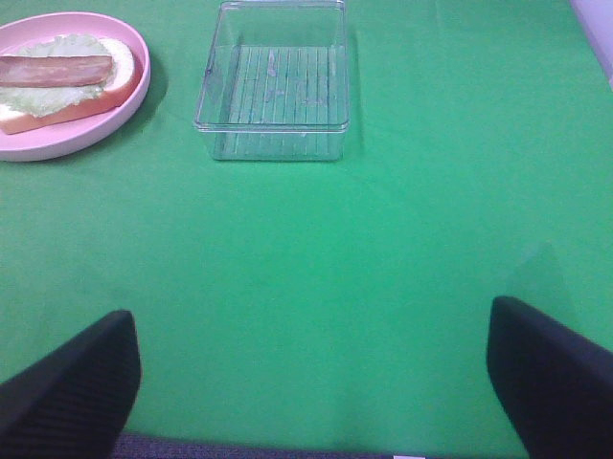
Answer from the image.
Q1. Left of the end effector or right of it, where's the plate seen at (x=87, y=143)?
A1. The answer is left.

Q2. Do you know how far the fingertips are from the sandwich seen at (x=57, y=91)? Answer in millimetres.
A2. Something like 441 millimetres.

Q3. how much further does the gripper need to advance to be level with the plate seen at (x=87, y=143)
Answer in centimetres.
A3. Around 33.9 centimetres forward.

